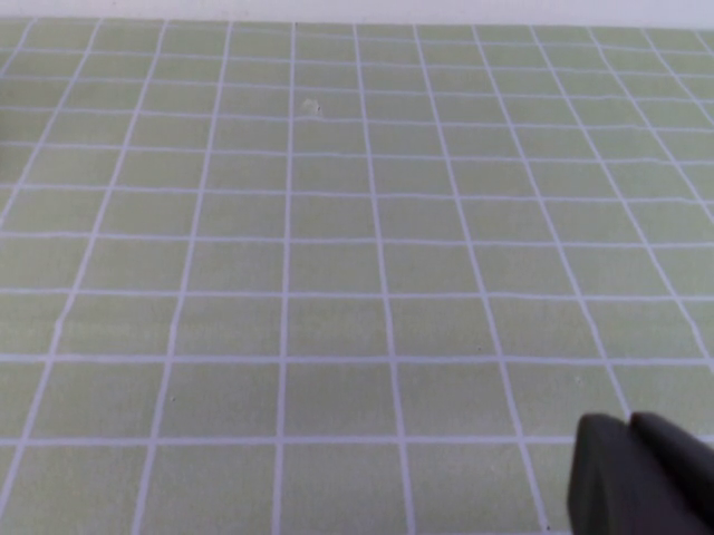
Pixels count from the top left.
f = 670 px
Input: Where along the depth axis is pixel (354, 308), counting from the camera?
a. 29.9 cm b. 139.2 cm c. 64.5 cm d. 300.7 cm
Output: a. 29.9 cm
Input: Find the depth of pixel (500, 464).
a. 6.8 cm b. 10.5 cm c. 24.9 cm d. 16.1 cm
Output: c. 24.9 cm
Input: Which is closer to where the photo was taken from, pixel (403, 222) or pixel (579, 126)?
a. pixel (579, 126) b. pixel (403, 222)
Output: b. pixel (403, 222)
